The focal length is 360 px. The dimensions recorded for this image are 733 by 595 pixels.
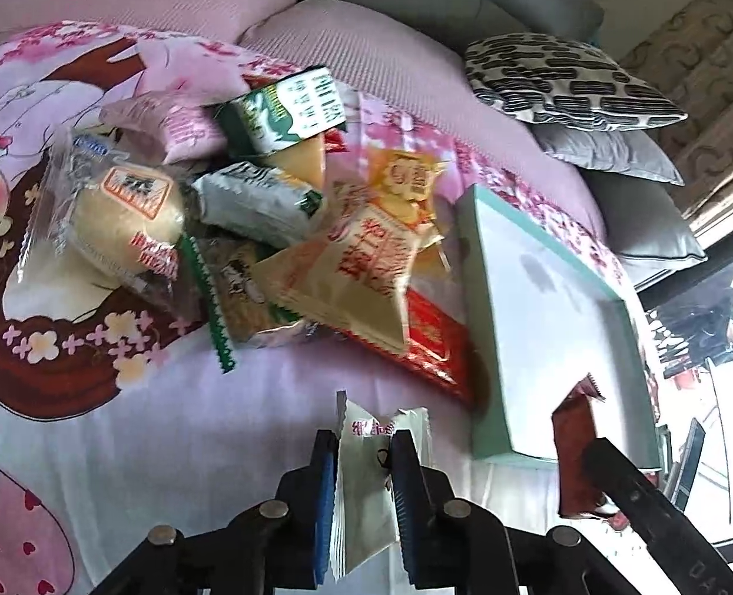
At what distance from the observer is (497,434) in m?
0.181

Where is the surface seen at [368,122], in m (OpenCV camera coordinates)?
(0.002, -0.172, 0.325)

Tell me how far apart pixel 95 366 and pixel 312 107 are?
0.180 meters

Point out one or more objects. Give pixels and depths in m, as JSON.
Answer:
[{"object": "tray", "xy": [488, 368], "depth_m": 0.205}, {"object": "white snack packet", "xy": [361, 492], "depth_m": 0.117}]

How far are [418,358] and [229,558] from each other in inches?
5.76

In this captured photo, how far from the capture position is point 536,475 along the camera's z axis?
0.214 meters

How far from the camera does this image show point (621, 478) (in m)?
0.114

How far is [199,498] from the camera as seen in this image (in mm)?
119

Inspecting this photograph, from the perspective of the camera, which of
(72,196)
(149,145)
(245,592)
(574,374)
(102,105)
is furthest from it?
(574,374)

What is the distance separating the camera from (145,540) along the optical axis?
2.19 inches

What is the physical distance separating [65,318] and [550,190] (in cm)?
61.5

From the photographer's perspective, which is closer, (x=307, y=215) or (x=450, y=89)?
(x=307, y=215)

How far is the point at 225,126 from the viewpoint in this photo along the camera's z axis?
0.601 feet

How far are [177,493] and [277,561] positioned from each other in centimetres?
8.2

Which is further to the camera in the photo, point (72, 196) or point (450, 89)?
point (450, 89)

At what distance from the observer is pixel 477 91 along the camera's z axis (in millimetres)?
525

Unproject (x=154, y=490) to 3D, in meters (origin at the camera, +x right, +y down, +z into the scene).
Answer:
(-0.085, 0.074, 0.111)

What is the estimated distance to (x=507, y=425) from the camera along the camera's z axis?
0.578 ft
